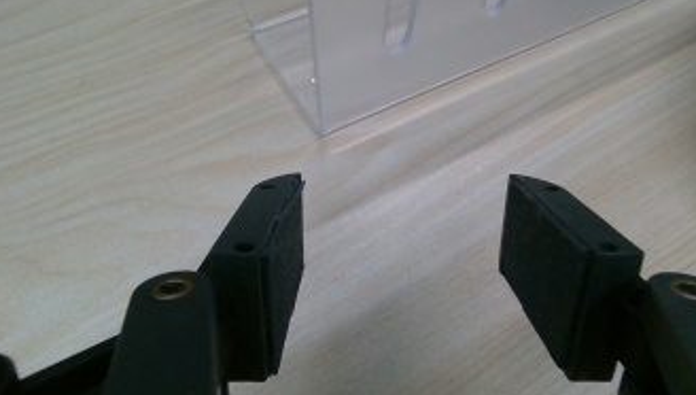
The spot at (x=338, y=204) to the spot at (x=340, y=22), how far, in mm? 55 mm.
Let me know the depth of the spot at (x=338, y=204). In mm, please. 151 mm.
Please identify which of the spot at (x=340, y=22) and the spot at (x=419, y=183) is nearest the camera. The spot at (x=340, y=22).
The spot at (x=644, y=211) and the spot at (x=597, y=100): distance, in mm? 50 mm.
Along the viewing direction, how far away is the spot at (x=425, y=321), in mm? 130 mm.
How much more remote from the camera is the spot at (x=597, y=100) than the spot at (x=644, y=211), in mm? 27 mm.
Looking at this photo, what's the depth of the spot at (x=533, y=105), in mm? 174 mm.
